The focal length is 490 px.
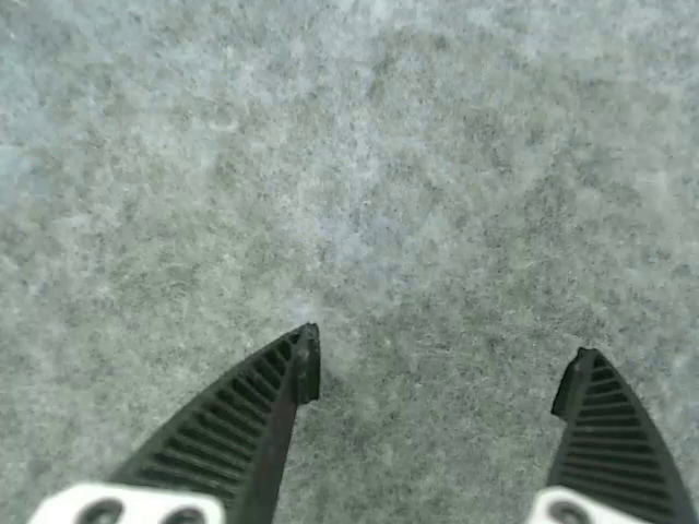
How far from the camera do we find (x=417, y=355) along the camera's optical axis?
0.15m

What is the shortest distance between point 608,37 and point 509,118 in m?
0.05

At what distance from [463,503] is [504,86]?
13.4 centimetres

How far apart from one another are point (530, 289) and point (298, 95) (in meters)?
0.10

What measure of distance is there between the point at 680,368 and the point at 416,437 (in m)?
0.10

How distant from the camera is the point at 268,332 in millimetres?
149

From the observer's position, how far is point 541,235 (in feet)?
0.53

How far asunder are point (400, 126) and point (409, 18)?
0.04 metres

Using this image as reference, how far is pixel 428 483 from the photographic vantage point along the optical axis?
0.502ft

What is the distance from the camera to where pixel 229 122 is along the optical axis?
149 mm

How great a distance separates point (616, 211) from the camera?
0.549ft

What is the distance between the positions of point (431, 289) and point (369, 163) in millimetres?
45

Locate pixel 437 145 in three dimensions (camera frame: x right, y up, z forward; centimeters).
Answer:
(2.5, 3.8, 15.9)

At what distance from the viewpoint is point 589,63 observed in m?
0.17

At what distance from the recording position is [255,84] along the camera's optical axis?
0.15 m

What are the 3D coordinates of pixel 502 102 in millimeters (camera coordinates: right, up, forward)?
(47, 53, 163)

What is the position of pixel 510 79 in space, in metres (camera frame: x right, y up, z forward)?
(0.050, 0.061, 0.163)

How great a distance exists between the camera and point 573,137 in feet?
0.54
